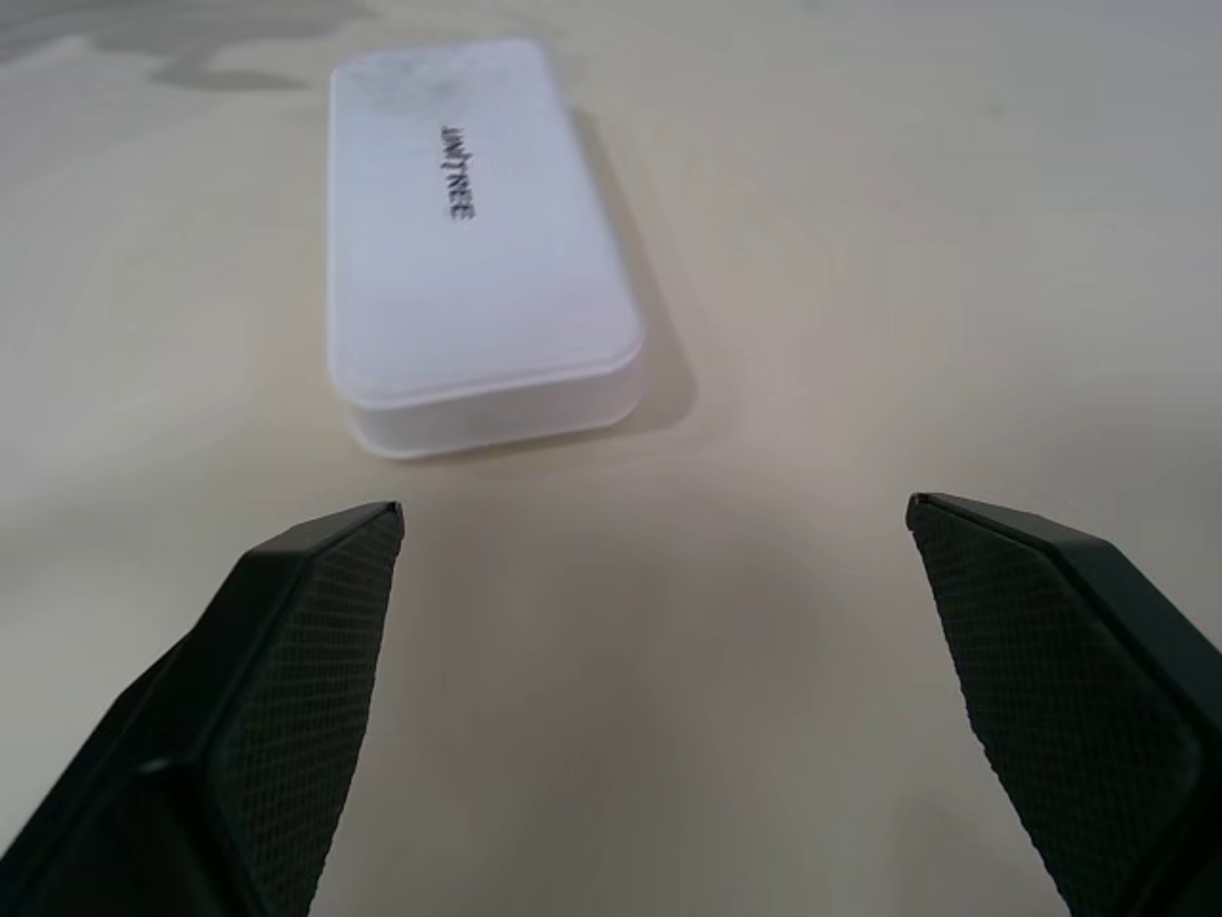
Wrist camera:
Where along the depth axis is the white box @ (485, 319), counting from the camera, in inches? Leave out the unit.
6.4
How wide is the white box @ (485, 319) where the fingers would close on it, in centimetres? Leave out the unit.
6.6
